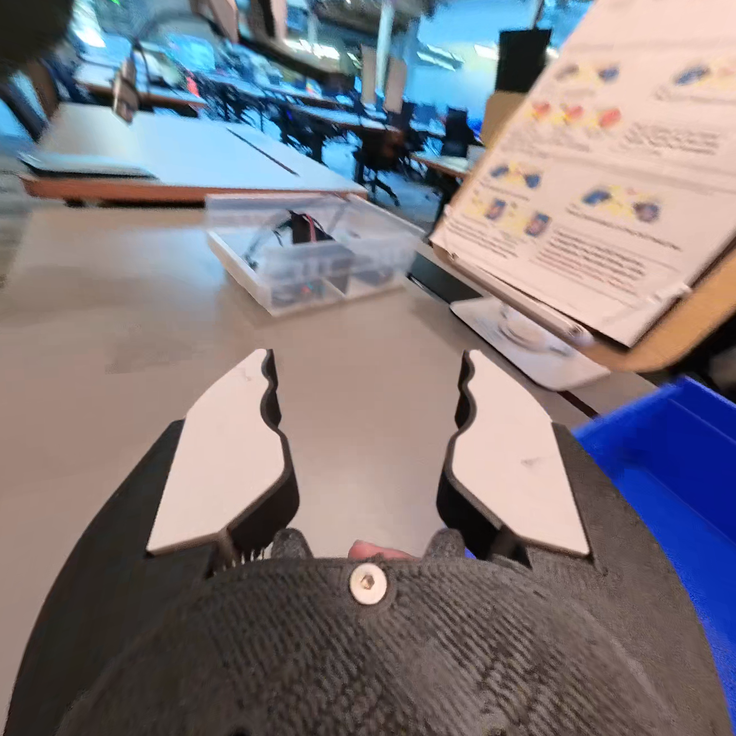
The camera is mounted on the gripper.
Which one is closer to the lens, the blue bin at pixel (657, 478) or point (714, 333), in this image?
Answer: blue bin at pixel (657, 478)
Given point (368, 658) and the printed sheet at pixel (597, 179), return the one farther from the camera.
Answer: printed sheet at pixel (597, 179)
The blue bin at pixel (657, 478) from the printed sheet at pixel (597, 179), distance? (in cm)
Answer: 33.0
